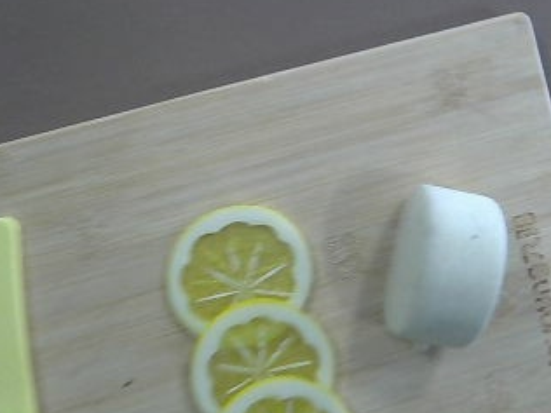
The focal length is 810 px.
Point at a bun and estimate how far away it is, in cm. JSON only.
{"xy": [447, 264], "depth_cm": 30.6}
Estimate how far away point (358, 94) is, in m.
0.35
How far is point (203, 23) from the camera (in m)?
0.35
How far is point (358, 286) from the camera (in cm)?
34.5
